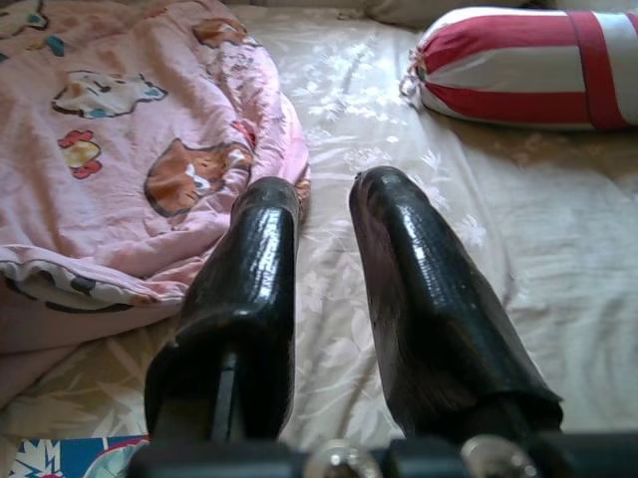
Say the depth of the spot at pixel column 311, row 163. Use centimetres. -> 66.7 cm
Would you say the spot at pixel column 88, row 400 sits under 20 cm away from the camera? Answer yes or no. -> no
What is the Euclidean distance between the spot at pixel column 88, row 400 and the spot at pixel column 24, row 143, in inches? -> 17.1 in
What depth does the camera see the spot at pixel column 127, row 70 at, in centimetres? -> 81.8 cm
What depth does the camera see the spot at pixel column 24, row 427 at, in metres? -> 0.351 m
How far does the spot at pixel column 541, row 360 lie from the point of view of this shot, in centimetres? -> 43.5 cm
